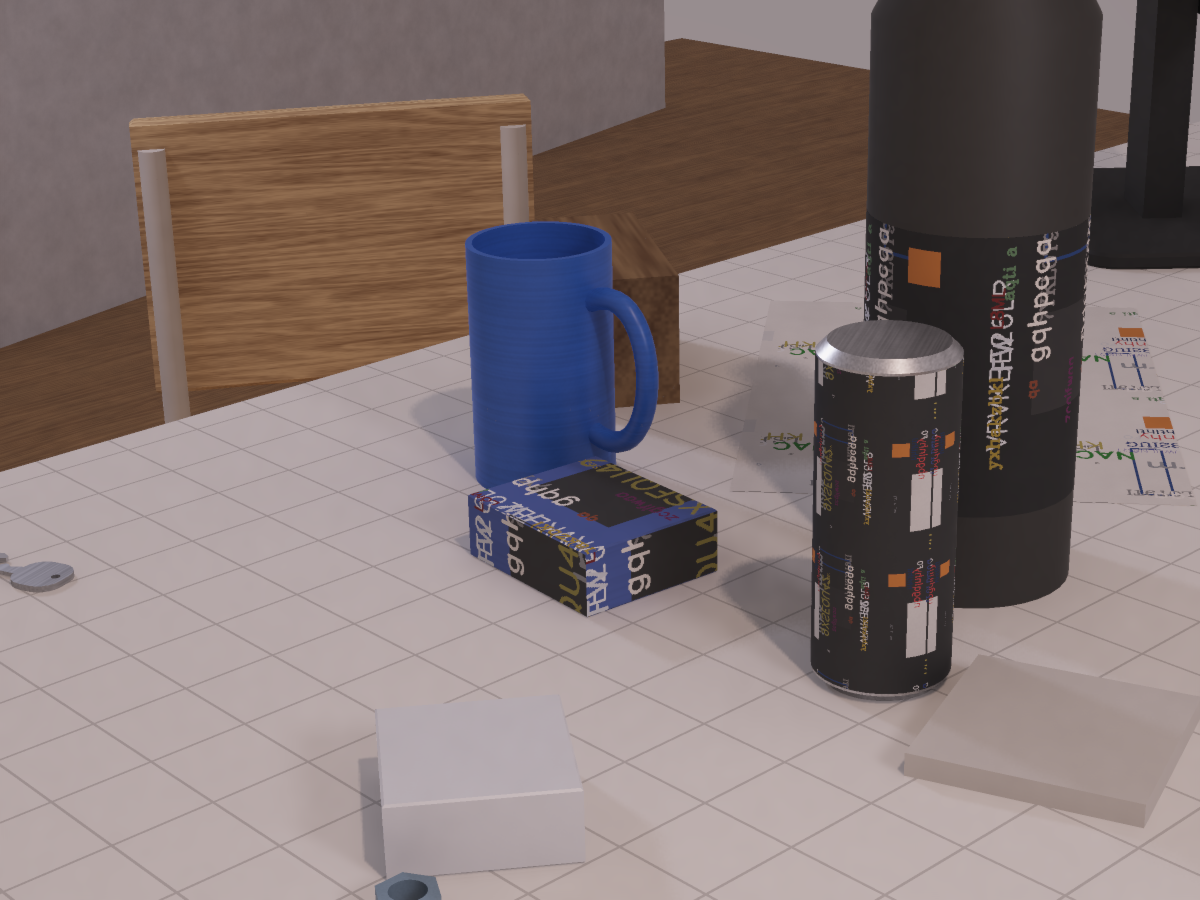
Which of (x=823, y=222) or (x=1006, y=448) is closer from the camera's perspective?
(x=1006, y=448)

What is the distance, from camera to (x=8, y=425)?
385.9 cm

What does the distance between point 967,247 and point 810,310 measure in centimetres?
43.1

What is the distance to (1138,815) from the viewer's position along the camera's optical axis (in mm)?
715

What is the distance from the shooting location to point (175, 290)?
90.05 inches

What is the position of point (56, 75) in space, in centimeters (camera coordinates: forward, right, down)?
(426.8, -107.4, -74.0)

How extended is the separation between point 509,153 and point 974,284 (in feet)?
4.987

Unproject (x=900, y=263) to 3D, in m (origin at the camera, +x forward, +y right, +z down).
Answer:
(0.840, 0.117, -0.072)

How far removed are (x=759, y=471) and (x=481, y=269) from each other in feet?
0.545

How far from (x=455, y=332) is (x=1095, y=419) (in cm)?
136.8

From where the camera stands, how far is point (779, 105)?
20.400 feet

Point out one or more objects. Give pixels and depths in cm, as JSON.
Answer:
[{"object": "box", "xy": [593, 534], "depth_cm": 88.1}, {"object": "tile", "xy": [1056, 739], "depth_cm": 75.4}]

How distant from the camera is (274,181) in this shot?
2.276 meters

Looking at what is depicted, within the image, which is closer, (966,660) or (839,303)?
(966,660)

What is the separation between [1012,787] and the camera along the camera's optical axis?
73.3 centimetres

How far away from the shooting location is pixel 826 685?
81.6 cm

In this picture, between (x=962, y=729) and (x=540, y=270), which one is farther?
(x=540, y=270)

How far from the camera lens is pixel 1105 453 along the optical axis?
1.031 meters
